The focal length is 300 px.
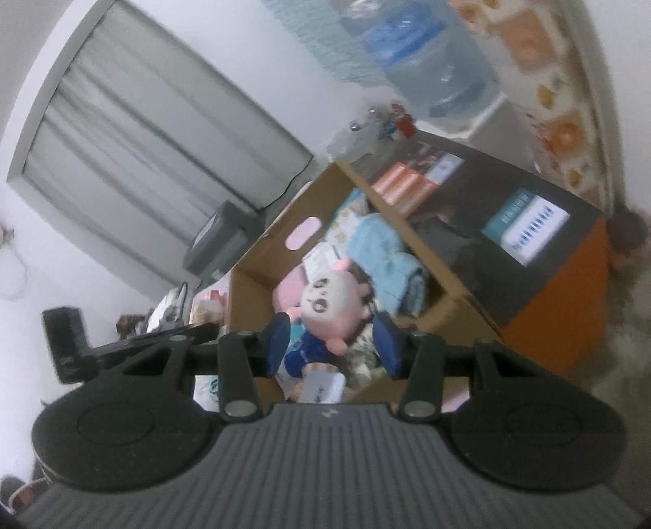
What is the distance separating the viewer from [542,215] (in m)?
0.366

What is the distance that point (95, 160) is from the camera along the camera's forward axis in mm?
2181

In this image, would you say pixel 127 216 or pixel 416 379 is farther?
pixel 127 216

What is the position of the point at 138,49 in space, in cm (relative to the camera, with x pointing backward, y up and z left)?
(-175.9, 171.6, 163.3)

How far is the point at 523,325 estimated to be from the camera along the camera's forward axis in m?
0.307

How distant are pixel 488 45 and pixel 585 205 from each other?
351mm

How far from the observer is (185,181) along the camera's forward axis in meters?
2.486

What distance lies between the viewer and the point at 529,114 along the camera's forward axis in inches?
19.31

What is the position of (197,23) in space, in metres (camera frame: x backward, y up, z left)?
(-1.584, 1.657, 0.968)

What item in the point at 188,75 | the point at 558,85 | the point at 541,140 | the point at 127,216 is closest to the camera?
the point at 558,85

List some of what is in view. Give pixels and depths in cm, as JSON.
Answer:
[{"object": "pink plush doll", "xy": [330, 305], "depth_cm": 41.0}]

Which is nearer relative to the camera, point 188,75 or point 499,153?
point 499,153

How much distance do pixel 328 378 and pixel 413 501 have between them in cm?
32.3

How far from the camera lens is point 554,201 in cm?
35.9

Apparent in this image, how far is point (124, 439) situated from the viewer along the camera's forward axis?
3.9 centimetres

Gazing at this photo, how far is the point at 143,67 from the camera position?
1.864 m

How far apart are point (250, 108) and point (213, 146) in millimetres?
458

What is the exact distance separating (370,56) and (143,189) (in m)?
2.607
